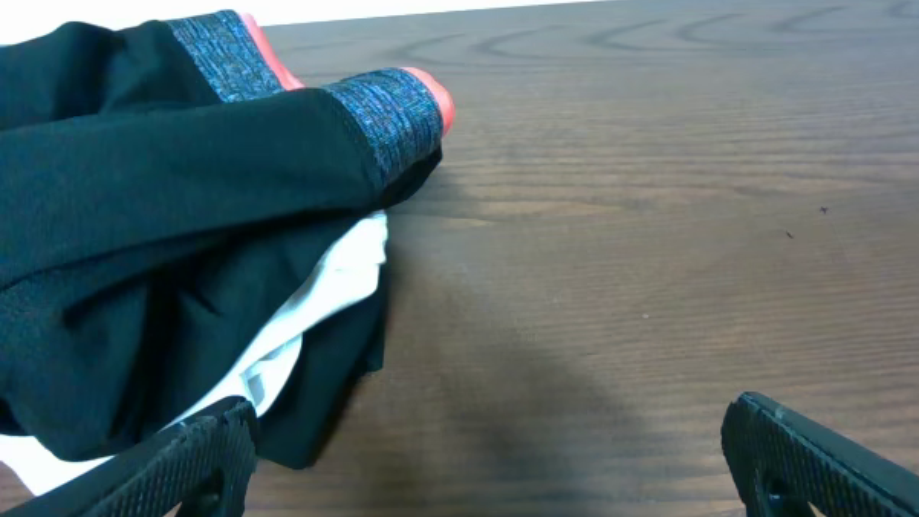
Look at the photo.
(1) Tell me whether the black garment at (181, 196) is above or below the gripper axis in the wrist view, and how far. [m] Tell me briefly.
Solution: Offset is 0.020 m up.
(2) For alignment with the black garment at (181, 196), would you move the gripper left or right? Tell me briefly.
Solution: Should be left.
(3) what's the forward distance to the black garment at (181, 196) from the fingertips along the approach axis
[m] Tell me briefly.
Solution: Around 0.068 m to go.
